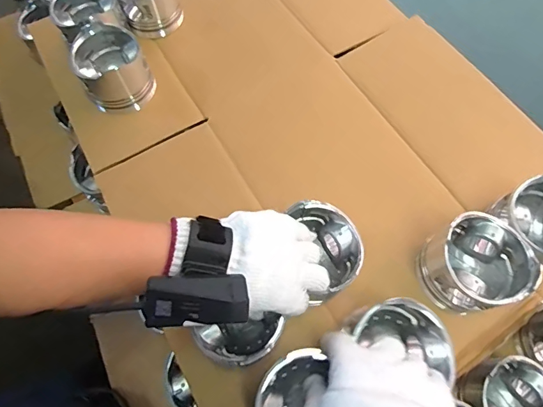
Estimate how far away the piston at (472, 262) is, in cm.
43.2
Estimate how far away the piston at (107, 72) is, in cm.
56.4
